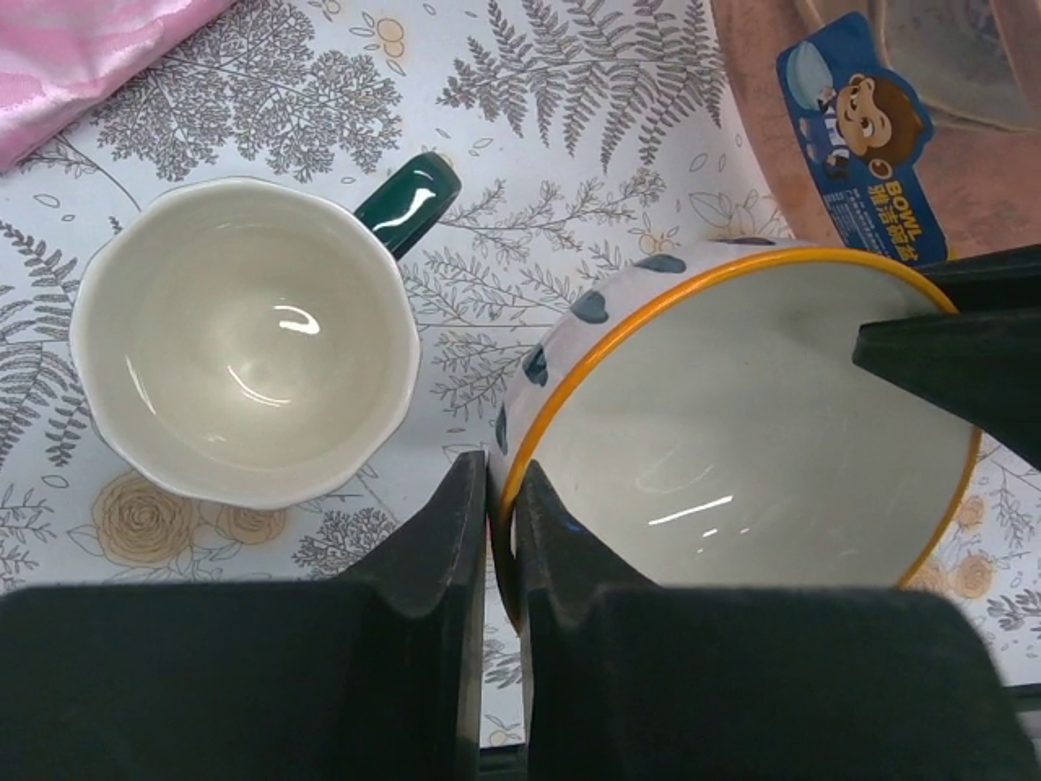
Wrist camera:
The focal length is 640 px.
Which way the patterned bowl seen at (749,423) moves to reach the dark mug, left or right in the image: left.
With the dark mug as the reference, the blue sticker lies to the right in the picture.
Toward the patterned bowl seen at (749,423), the blue sticker must move in the image in this vertical direction: down.
versus the patterned bowl seen at (749,423), the dark mug in camera depth: farther
Considering only the image's vertical axis, the way the blue sticker lies from the dark mug is up.
